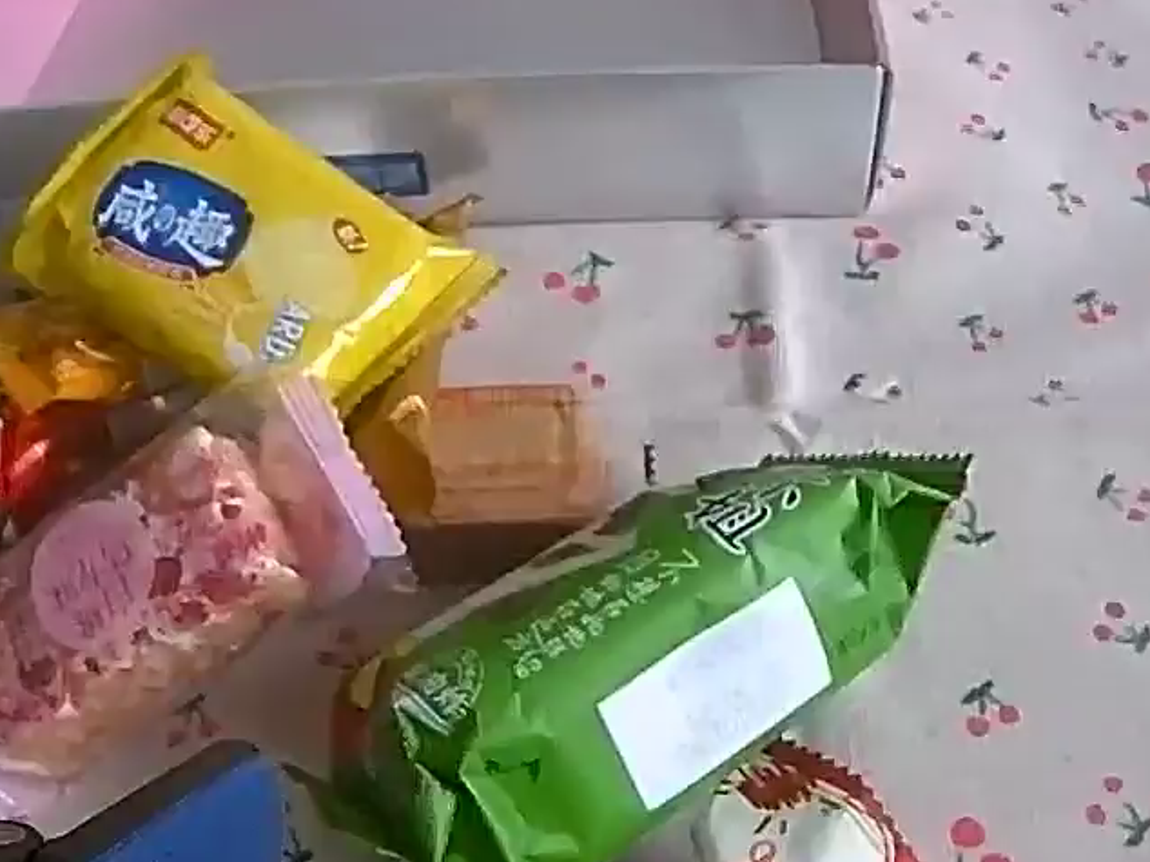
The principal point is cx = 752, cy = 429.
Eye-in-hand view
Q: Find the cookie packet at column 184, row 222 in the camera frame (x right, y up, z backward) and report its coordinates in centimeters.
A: (-10.8, 4.0, -25.4)
